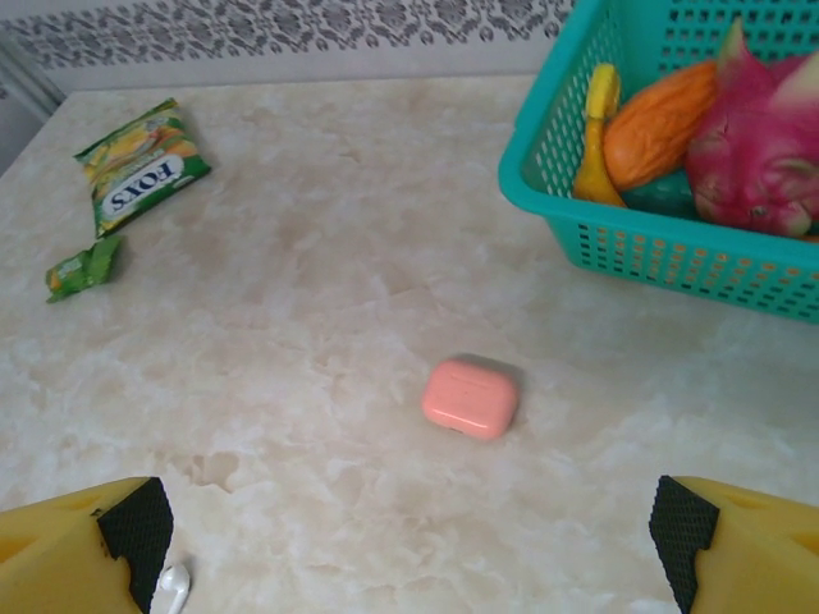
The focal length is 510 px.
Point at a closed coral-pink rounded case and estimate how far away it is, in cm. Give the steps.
Position in the image: (471, 397)
Opposite edges: (427, 384), (514, 413)
Size in pixels = sqrt((514 - 427)^2 + (413 - 384)^2) = 92 px
Actual size ≈ 5.8 cm
Depth = focal length * actual size / size in pixels = 510 * 5.8 / 92 = 32.2 cm
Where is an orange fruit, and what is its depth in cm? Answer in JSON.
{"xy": [659, 123], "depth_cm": 33.9}
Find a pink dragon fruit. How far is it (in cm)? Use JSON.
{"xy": [768, 140], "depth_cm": 27.2}
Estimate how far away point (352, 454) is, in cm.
34.3
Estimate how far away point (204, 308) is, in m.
0.446
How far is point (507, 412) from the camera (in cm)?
31.2
